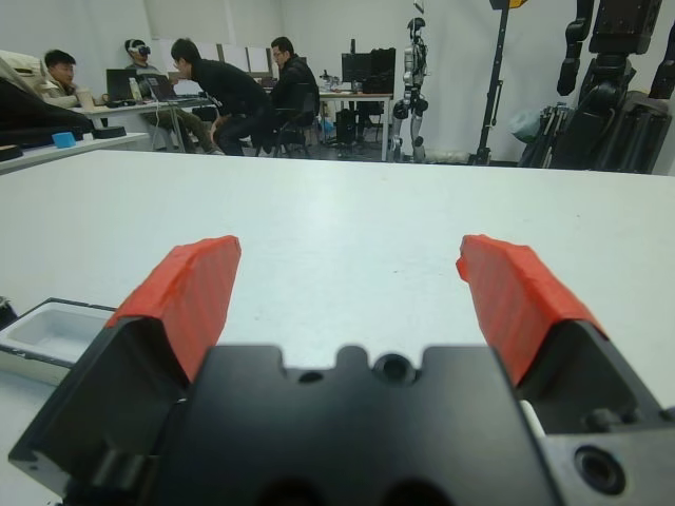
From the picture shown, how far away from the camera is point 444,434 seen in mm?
47

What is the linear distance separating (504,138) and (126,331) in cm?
355.8

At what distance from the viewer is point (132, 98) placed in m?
2.98

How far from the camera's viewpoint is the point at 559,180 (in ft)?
1.91

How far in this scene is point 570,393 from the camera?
71mm

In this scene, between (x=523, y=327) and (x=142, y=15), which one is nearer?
(x=523, y=327)

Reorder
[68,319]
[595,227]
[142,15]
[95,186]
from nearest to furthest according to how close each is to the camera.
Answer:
[68,319]
[595,227]
[95,186]
[142,15]

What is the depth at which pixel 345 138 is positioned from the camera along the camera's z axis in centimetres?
375.4

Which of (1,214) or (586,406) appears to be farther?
(1,214)

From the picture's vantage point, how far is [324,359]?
0.19 m

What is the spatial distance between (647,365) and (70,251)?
500 millimetres

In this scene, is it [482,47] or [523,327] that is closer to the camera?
[523,327]

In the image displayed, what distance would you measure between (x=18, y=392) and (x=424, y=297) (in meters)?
0.26

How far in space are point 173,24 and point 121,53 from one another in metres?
0.73

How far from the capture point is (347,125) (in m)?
3.68

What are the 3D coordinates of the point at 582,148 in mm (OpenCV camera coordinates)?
(1319, -702, 1751)

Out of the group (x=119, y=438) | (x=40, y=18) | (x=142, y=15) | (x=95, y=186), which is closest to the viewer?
(x=119, y=438)

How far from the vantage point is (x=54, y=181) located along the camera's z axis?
58.6 cm

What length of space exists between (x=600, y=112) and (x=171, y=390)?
7.359 ft

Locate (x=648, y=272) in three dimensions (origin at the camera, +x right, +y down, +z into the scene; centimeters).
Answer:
(27.8, -0.1, 28.7)

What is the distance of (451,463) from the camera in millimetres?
44

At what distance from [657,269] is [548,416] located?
1.077ft

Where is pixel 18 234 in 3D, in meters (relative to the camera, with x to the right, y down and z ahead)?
(-0.393, -0.046, 0.365)
